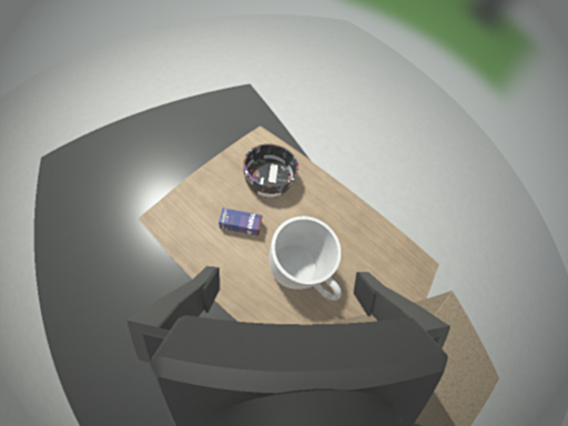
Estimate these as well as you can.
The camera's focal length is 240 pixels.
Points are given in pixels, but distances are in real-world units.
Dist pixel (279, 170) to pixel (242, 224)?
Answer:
152 millimetres
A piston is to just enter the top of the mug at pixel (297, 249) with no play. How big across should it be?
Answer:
91 millimetres
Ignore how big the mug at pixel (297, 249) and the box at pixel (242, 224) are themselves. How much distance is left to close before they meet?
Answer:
34 millimetres
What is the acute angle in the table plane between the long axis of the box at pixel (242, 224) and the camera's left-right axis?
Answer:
7°
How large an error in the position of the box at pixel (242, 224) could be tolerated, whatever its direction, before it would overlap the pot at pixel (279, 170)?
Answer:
50 millimetres
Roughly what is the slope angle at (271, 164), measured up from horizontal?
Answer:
1°
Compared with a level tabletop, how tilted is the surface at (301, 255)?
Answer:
1°
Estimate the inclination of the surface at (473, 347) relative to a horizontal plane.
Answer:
0°
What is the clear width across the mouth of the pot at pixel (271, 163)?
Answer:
98 millimetres
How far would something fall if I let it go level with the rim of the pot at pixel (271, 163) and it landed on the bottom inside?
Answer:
36 millimetres
